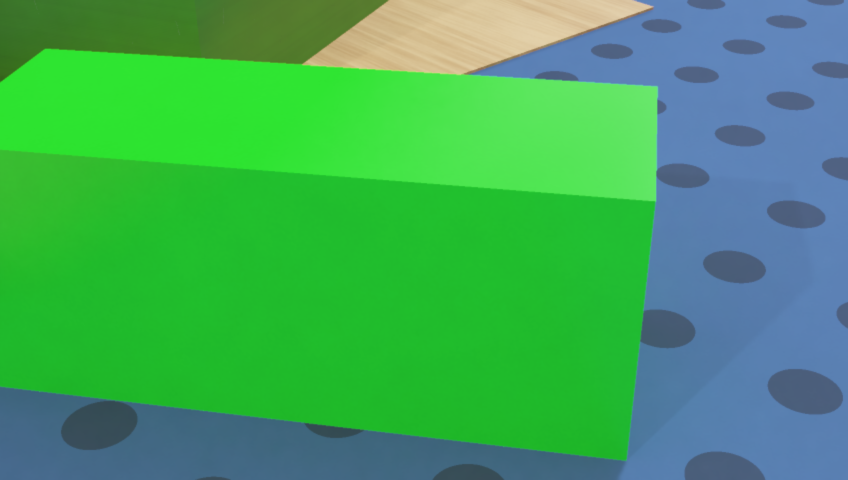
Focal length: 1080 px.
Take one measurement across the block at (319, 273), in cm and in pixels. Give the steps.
Actual span: about 7.5 cm
Opposite edges: (310, 422), (332, 67)
Span in the image = sqrt((332 - 310)^2 + (422 - 67)^2) = 356 px
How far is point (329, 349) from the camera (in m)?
0.21
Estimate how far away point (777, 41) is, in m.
0.41
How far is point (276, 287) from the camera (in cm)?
20.6
